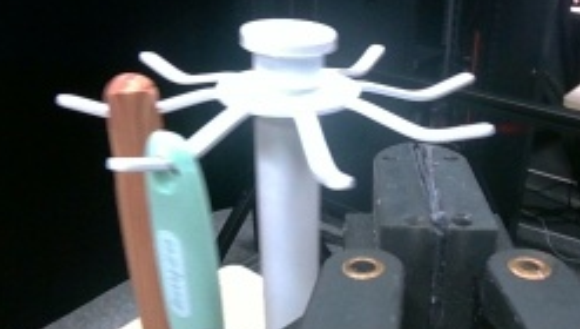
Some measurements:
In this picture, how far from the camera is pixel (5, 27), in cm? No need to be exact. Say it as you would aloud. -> One hundred twenty centimetres.
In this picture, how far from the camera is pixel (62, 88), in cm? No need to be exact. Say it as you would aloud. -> One hundred thirty-three centimetres.
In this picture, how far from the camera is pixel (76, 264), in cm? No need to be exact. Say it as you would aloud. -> One hundred fifty-one centimetres.
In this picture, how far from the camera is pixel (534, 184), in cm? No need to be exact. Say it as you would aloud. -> Two hundred fifteen centimetres.
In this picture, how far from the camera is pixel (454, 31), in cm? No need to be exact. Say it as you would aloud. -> One hundred ninety centimetres.
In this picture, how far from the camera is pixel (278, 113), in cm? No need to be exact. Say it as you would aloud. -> Thirteen centimetres.
